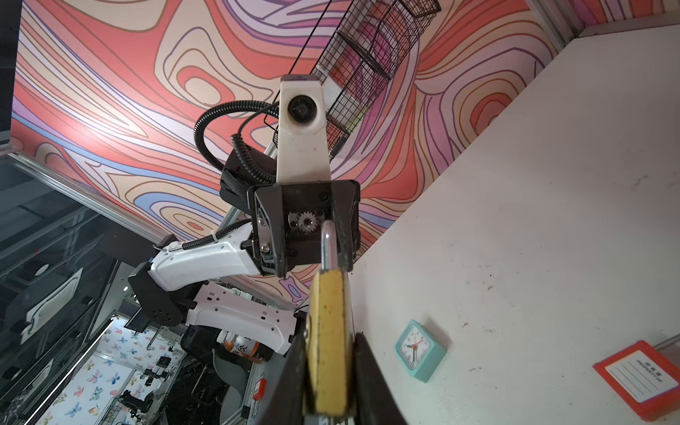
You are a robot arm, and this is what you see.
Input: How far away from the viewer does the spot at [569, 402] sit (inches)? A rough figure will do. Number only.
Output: 9
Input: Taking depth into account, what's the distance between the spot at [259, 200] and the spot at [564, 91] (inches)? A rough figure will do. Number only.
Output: 23
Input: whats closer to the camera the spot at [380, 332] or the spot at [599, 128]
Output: spot at [599, 128]
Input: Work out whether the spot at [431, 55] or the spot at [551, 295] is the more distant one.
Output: spot at [431, 55]
